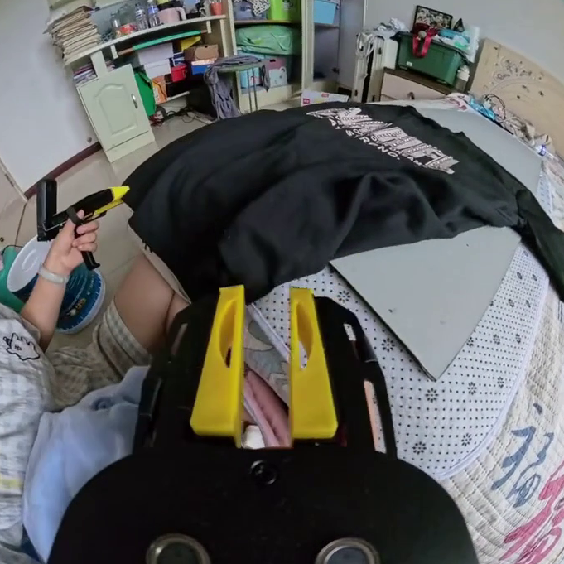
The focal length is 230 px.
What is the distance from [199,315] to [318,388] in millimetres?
56

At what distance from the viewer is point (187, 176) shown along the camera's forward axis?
0.937 feet

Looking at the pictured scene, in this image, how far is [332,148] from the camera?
32.3cm

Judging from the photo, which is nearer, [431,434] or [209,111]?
[431,434]

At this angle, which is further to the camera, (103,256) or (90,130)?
(90,130)

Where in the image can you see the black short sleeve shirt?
(334, 180)

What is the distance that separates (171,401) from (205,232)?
22.3 centimetres

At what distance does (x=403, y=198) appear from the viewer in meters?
0.202

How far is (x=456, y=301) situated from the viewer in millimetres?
184

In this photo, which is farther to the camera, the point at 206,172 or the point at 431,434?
the point at 206,172

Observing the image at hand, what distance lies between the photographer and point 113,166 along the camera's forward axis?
55.95 inches

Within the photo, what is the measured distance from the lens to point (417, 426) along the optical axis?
14.3 centimetres

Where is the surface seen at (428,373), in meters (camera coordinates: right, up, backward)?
(0.115, -0.068, -0.153)

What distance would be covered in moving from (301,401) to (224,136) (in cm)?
40.1

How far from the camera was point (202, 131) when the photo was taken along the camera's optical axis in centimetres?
37.6

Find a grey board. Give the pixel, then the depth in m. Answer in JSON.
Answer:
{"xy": [441, 288], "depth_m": 0.190}

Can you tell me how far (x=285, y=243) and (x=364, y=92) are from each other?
225.2 centimetres

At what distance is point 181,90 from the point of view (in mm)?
1665

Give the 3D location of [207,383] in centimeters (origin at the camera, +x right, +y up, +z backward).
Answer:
(-2.4, -3.2, -6.8)
